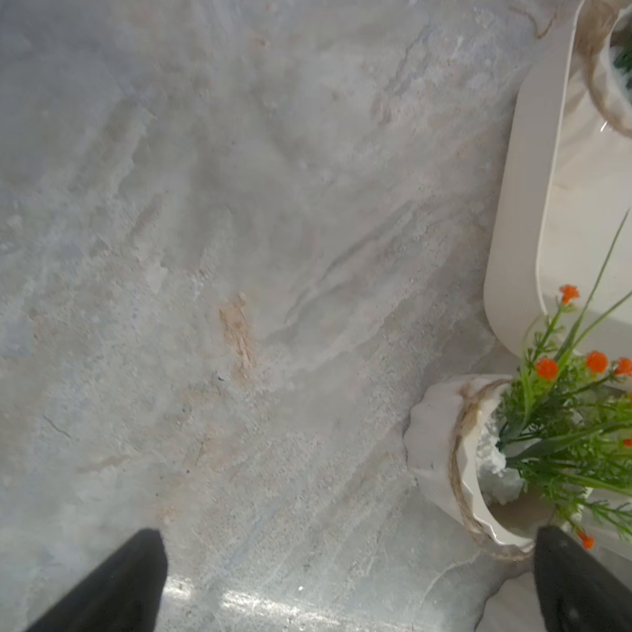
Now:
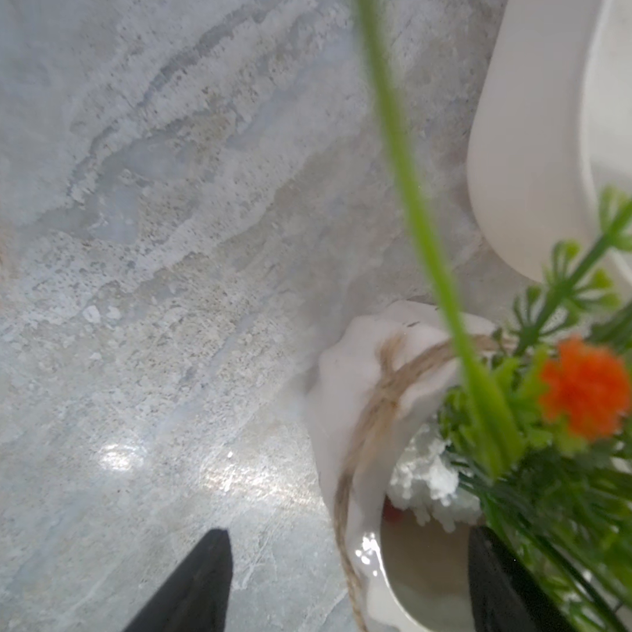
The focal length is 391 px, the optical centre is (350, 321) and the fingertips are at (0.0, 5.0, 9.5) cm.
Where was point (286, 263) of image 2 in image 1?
[390, 356]
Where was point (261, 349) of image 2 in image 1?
[378, 406]
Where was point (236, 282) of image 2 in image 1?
[365, 367]
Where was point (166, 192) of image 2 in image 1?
[331, 321]
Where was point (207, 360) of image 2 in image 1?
[348, 412]
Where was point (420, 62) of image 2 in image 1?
[453, 253]
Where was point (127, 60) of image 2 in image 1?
[316, 260]
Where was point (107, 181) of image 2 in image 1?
[303, 316]
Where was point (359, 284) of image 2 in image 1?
[430, 367]
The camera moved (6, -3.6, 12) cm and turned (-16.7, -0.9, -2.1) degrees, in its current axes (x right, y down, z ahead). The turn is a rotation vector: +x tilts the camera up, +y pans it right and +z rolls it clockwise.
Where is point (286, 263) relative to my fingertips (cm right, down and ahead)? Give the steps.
Same point in image 1: (390, 356)
Lens distortion: small
With the camera's turn undone = (390, 356) rotated by (16.7, 0.9, 2.1) degrees = (398, 242)
Parallax in x = 398 - 286 = 112 px
Pixels from centre = 398 - 350 = 48 px
Depth = (focal length · move right - pixels from centre · move ahead) / parallax = (391 · 6 - 48 · 12) / 112 = (2346 - 576) / 112 = 1770 / 112 = 15.8 cm
Right of the camera = (x - centre x) · depth / focal length = (286 - 350) · 15.8 / 391 = -2.6 cm
Down from the camera = (y - centre y) · depth / focal length = (263 - 321) · 15.8 / 391 = -2.3 cm
From the fingertips = (right, down, depth) - fingertips = (-2.6, -2.3, 15.8) - (0.0, 5.0, 9.5) = (-2.6, -7.3, 6.3) cm
If I closed now, would that point be between the fingertips? no
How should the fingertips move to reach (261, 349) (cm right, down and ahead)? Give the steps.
Same point in image 1: (378, 406)
Lens distortion: small
With the camera's turn undone = (378, 406) rotated by (16.7, 0.9, 2.1) degrees = (383, 292)
Parallax in x = 383 - 261 = 122 px
Pixels from centre = 383 - 350 = 33 px
Depth = (focal length · move right - pixels from centre · move ahead) / parallax = (391 · 6 - 33 · 12) / 122 = (2346 - 396) / 122 = 1950 / 122 = 16.0 cm
Right of the camera ≈ -3.6 cm
Down from the camera ≈ 1.0 cm
From the fingertips = (right, down, depth) - fingertips = (-3.6, 1.0, 16.0) - (0.0, 5.0, 9.5) = (-3.6, -4.0, 6.5) cm
If I closed now, would that point be between the fingertips? no
